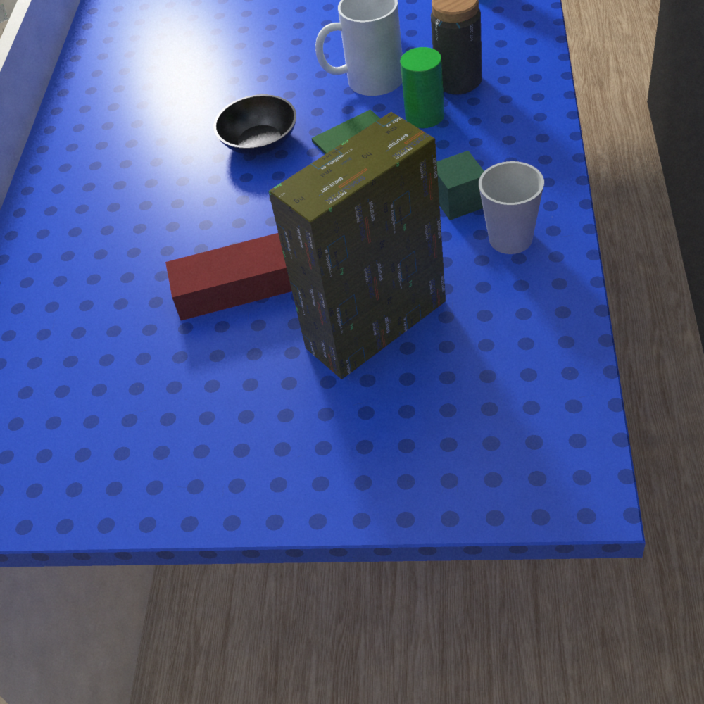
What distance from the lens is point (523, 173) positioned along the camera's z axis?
108.8 centimetres

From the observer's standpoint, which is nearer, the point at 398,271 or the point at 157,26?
the point at 398,271

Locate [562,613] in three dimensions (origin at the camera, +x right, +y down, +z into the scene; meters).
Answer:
(0.344, 0.428, 1.662)

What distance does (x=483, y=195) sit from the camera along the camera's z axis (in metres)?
1.059

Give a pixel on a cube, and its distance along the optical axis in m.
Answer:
[459,185], 1.124 m

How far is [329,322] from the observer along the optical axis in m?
0.961

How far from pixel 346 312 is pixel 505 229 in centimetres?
22.1

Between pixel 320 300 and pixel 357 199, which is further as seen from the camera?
pixel 320 300

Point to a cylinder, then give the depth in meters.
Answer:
(422, 86), 1.218 meters

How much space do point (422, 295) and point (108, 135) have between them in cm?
53.7

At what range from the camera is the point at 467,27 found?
4.010 feet

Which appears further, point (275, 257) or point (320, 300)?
point (275, 257)

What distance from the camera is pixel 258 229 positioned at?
3.886ft

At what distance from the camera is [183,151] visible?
1.294m

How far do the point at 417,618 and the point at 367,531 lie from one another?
82.5 cm

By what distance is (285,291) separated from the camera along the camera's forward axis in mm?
1113

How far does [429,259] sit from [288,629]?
0.902 meters

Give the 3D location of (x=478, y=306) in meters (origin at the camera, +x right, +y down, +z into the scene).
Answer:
(0.133, -0.048, 1.071)

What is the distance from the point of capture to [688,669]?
1580 mm
